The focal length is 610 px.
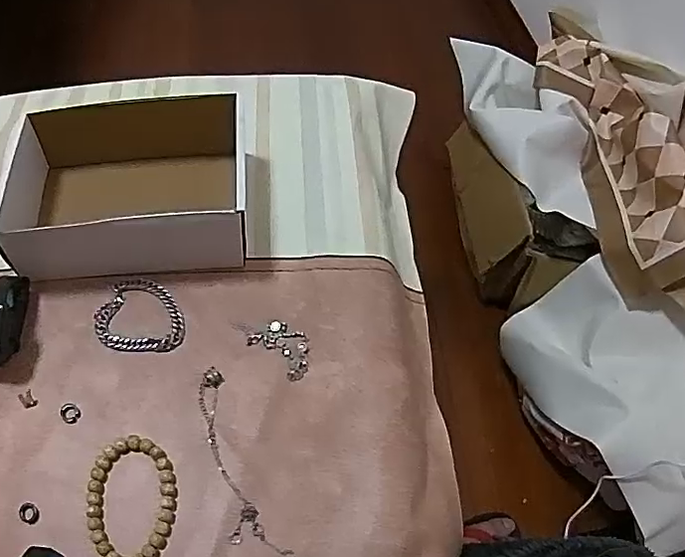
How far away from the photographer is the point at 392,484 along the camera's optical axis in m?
0.386

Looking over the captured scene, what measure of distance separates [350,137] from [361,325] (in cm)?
18.8

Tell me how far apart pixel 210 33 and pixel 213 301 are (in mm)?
1043

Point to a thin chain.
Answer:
(233,478)

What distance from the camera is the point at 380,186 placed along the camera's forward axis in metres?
0.528

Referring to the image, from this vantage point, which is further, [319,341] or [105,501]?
[319,341]

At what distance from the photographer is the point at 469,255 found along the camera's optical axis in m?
0.931

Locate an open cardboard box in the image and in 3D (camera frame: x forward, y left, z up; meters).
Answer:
(125, 250), at (0.419, 0.153, 0.023)

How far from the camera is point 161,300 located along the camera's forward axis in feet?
1.440

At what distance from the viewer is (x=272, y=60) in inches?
49.37

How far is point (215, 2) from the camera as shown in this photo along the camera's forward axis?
4.454 ft

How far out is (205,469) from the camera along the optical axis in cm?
37.8

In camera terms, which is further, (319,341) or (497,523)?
(497,523)

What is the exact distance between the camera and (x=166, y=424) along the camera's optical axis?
391 mm

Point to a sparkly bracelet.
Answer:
(281, 338)

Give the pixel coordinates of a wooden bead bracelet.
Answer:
(130,502)

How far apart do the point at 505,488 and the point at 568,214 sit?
405 millimetres

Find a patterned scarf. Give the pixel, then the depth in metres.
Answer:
[650,168], 0.757 metres

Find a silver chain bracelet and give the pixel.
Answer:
[139, 319]

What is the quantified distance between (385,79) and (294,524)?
1072 mm

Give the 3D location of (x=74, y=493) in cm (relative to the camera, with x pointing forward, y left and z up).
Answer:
(35.9, 17.8, -13.7)

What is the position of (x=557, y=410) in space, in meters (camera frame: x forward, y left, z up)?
(0.760, -0.284, -0.167)

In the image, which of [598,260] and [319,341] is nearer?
[319,341]
